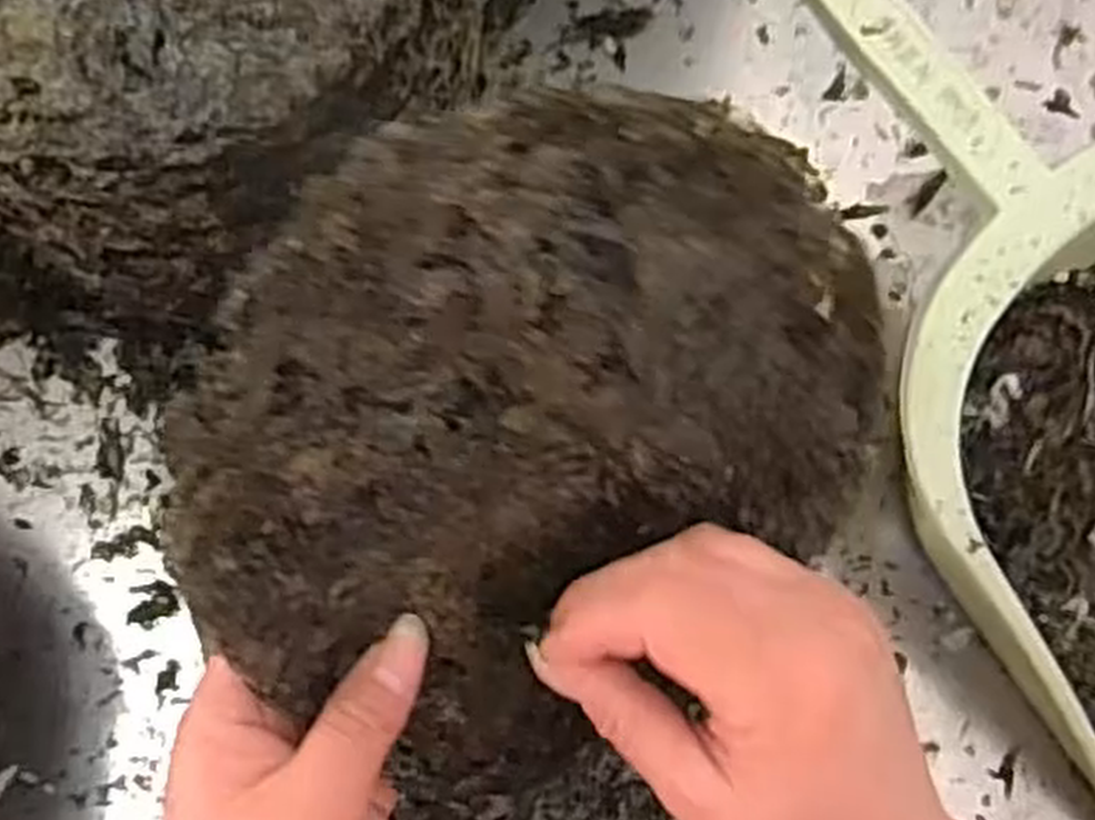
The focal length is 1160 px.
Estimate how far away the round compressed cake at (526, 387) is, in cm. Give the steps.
Edge pixels: (164, 419), (878, 419)
Real span ≈ 19.4 cm
Apparent span = 878 - 164 = 714 px
Depth = focal length * real span / apparent span = 1160 * 19.4 / 714 = 31.5 cm
